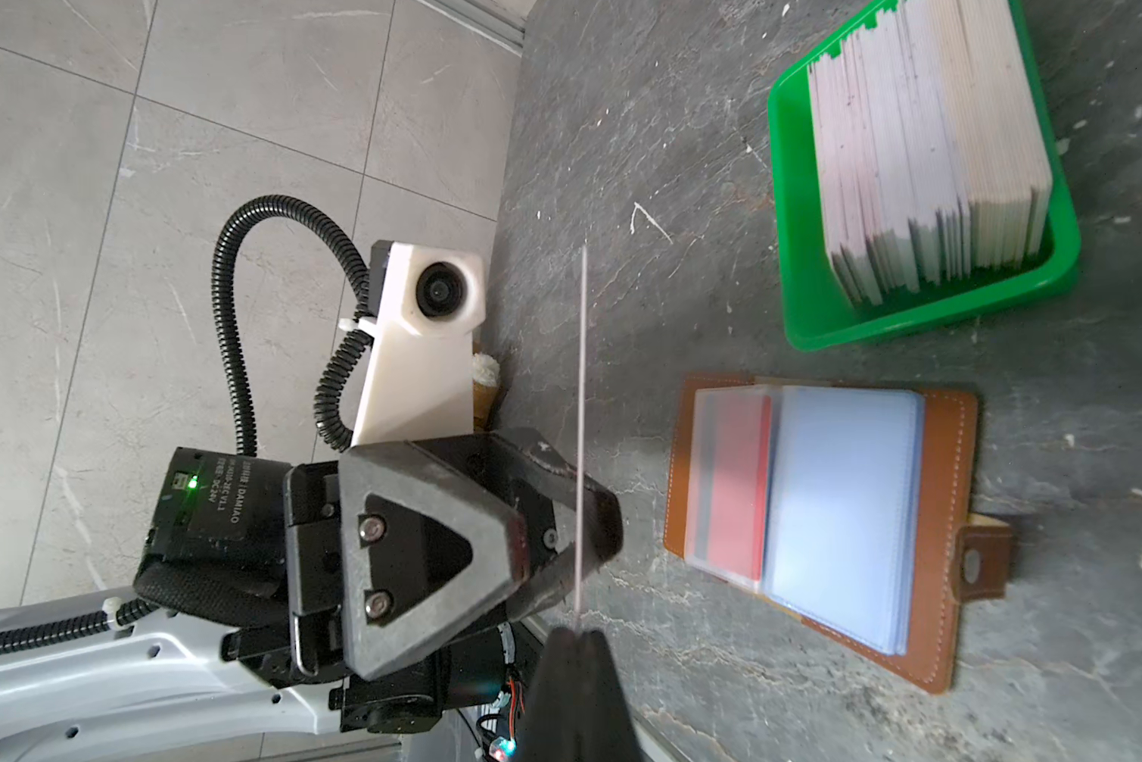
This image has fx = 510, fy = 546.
the small green tray located at 823,318 breadth ... 10 cm
